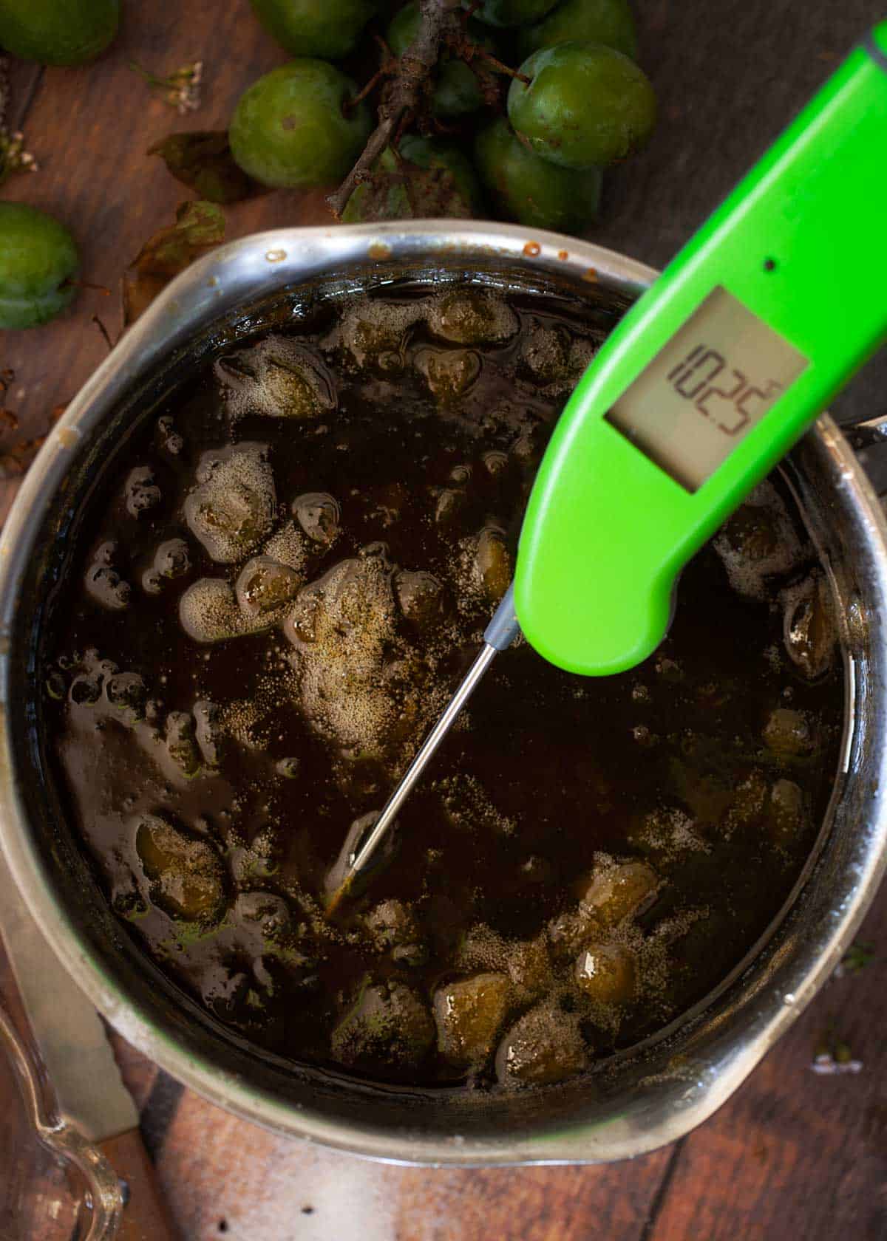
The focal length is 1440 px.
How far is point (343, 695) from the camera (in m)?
0.357
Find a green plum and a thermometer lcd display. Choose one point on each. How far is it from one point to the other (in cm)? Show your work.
Green plum: pixel (582, 104), depth ≈ 34.2 cm
Thermometer lcd display: pixel (706, 388), depth ≈ 28.8 cm
Offset across the image ≈ 7.9 cm
Depth offset = 34.2 - 28.8 = 5.4 cm
Straight-line distance = sqrt(offset across the image^2 + depth offset^2) = sqrt(7.9^2 + 5.4^2) = 9.6 cm
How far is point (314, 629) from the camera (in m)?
0.357
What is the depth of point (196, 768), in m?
0.357
